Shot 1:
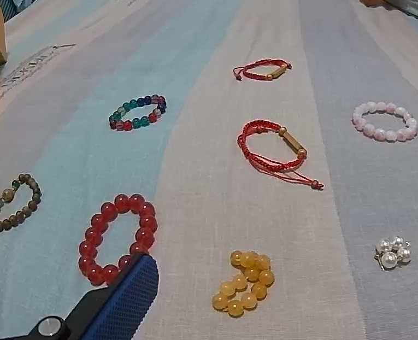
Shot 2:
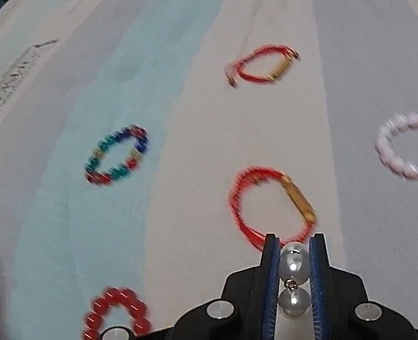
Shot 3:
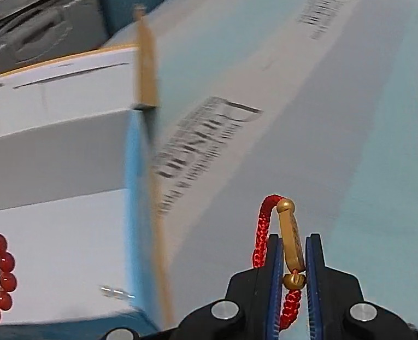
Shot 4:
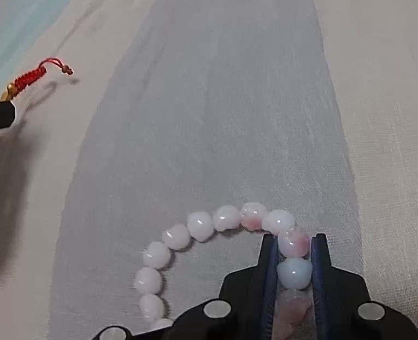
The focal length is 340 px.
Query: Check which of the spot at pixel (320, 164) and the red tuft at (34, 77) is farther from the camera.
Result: the red tuft at (34, 77)
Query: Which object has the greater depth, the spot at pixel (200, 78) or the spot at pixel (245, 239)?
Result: the spot at pixel (200, 78)
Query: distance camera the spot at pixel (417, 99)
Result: 0.159 m
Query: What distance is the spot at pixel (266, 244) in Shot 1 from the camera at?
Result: 0.230 m
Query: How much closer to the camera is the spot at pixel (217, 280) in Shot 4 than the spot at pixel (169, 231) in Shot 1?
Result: 0.116 m
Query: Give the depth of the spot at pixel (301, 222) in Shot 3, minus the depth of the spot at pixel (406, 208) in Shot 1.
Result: 0.145 m
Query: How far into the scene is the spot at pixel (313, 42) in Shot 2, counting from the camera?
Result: 0.362 m
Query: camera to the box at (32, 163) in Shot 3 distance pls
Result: 0.398 m
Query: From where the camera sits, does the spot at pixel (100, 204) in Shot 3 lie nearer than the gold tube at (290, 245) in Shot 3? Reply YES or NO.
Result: NO
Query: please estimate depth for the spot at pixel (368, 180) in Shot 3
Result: 0.411 m
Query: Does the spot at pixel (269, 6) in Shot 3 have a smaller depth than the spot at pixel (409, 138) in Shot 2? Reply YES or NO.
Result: NO
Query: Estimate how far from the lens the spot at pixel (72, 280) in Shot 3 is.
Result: 0.359 m
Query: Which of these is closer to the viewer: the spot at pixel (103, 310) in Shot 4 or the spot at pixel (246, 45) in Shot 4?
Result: the spot at pixel (103, 310) in Shot 4
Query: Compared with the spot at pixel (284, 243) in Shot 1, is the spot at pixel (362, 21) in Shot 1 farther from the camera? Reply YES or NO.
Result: YES
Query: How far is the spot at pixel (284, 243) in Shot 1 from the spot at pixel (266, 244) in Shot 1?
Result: 0.013 m
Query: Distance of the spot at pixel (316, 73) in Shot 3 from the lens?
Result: 0.618 m
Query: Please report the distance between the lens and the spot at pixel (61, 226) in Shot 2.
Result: 0.291 m
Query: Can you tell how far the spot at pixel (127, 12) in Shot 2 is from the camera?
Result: 0.559 m
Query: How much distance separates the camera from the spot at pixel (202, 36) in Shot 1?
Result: 0.600 m
